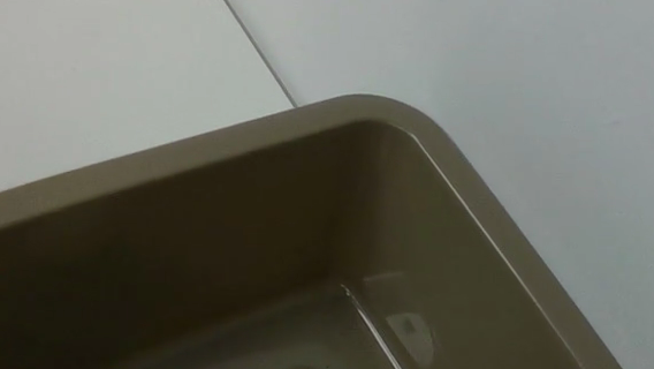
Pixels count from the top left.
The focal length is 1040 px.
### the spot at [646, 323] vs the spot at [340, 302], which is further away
The spot at [340, 302]

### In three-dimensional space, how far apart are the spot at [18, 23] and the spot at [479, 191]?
266 millimetres

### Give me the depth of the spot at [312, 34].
517 millimetres

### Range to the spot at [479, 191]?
411 millimetres

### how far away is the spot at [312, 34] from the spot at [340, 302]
132 millimetres

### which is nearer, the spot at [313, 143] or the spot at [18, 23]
The spot at [313, 143]

